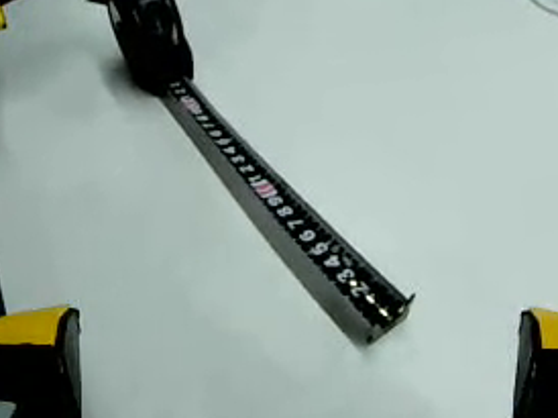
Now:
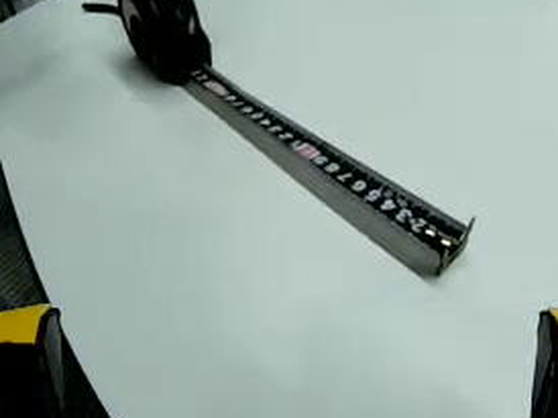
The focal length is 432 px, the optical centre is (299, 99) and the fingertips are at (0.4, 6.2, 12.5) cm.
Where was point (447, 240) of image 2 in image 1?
[385, 310]
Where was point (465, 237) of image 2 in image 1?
[404, 310]
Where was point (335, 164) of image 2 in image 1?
[288, 207]
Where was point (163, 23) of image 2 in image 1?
[145, 32]
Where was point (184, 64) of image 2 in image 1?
[164, 74]
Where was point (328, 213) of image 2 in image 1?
[275, 259]
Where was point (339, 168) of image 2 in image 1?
[291, 212]
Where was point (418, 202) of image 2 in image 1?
[363, 264]
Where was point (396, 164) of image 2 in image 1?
[359, 211]
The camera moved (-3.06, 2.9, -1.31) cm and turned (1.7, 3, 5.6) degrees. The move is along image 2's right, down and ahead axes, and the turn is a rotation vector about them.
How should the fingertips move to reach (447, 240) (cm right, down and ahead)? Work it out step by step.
Same point in image 1: (385, 310)
Lens distortion: too large to triangulate
Depth ≈ 18.1 cm
Right of the camera ≈ 6.7 cm
Down from the camera ≈ 6.4 cm
Offset = (right, down, depth) - fingertips = (6.7, 6.4, 18.1) - (0.4, 6.2, 12.5) = (6.3, 0.2, 5.6) cm
Between the fingers? no
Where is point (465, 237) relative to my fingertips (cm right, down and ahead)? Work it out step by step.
Same point in image 1: (404, 310)
Lens distortion: too large to triangulate
Depth ≈ 18.4 cm
Right of the camera ≈ 7.7 cm
Down from the camera ≈ 6.4 cm
Offset = (right, down, depth) - fingertips = (7.7, 6.4, 18.4) - (0.4, 6.2, 12.5) = (7.3, 0.2, 5.9) cm
Between the fingers? no
